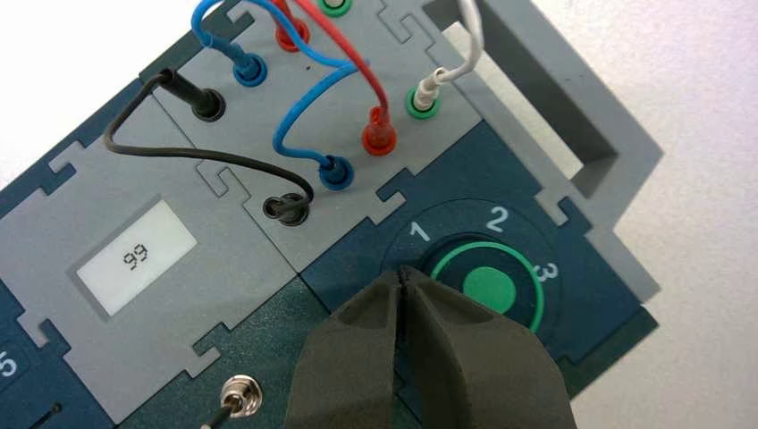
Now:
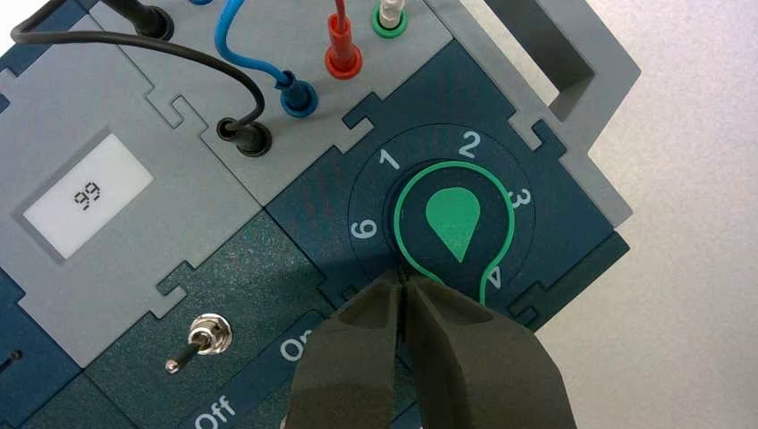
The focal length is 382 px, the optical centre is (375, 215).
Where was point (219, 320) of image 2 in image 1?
[250, 382]
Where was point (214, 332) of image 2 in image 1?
[245, 394]
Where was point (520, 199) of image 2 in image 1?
[547, 273]
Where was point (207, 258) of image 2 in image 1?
[242, 321]
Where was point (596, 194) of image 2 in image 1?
[623, 270]
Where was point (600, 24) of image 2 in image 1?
[622, 108]
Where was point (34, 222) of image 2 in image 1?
[85, 280]
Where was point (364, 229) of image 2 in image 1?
hidden
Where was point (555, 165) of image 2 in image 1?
[581, 241]
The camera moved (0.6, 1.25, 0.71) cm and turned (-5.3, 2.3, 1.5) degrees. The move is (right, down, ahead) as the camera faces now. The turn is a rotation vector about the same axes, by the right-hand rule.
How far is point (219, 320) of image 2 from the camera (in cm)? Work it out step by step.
In image 1: (250, 382)
Lens distortion: small
Without the rotation = (250, 382) rotated by (5.3, -2.3, -1.5) degrees = (241, 347)
Parallax in y = 347 − 320 = 27 px
Pixels from centre = 347 − 215 = 132 px
Depth = (focal length × move down − pixels from centre × move ahead) ÷ parallax = (382 × 1.25 − 132 × 0.71) ÷ 27 = (477.5 − 93.72) ÷ 27 = 383.78 ÷ 27 = 14.2 cm
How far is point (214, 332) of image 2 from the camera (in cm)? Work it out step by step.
In image 1: (245, 394)
Lens distortion: small
Without the rotation = (245, 394) rotated by (5.3, -2.3, -1.5) degrees = (237, 358)
Parallax in y = 358 − 332 = 26 px
Pixels from centre = 358 − 215 = 143 px
Depth = (focal length × move down − pixels from centre × move ahead) ÷ parallax = (382 × 1.25 − 143 × 0.71) ÷ 26 = (477.5 − 101.53) ÷ 26 = 375.97 ÷ 26 = 14.5 cm
